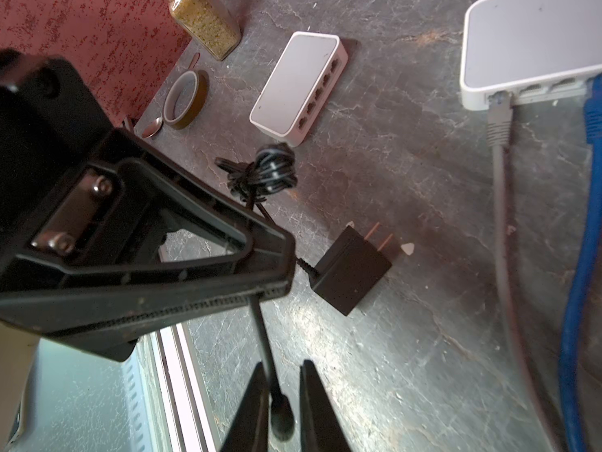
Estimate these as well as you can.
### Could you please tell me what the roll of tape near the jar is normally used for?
It is normally used for sticking or sealing things together.

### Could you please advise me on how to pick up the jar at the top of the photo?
Please grip it gently but firmly around its sides and keep it upright so that it doesn't slip or spill.

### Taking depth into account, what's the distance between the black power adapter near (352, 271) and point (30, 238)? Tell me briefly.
My estimate is 165 mm.

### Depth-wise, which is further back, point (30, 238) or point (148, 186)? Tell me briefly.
That's point (148, 186).

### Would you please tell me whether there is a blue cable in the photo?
Yes, there is.

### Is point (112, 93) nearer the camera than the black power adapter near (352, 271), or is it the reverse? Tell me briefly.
Looks like the black power adapter near (352, 271).

